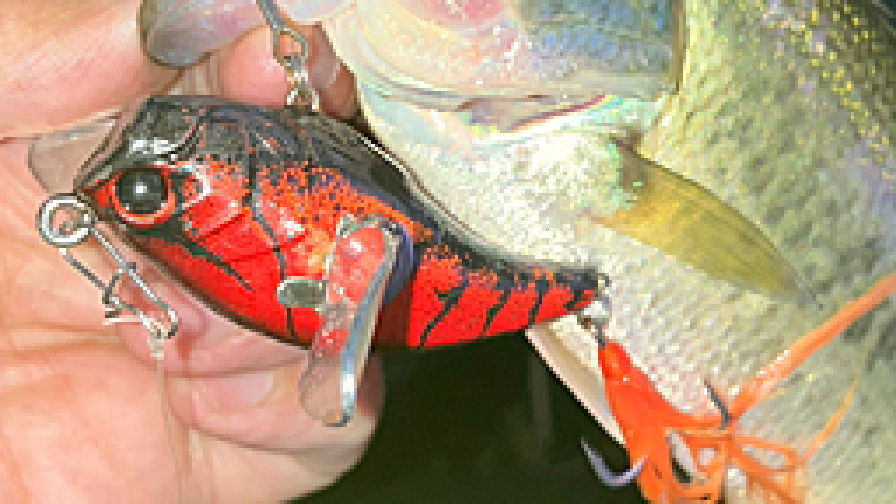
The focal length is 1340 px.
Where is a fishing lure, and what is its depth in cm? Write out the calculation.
Location: (306, 236)
Edges: (96, 152), (572, 313)
Apparent size = sqrt((572 - 96)^2 + (313 - 152)^2) = 502 px
True size ≈ 5.1 cm
Distance = focal length * true size / apparent size = 1340 * 5.1 / 502 = 13.6 cm
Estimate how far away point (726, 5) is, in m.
0.155
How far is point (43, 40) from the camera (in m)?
0.178
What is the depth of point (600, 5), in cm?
14.7
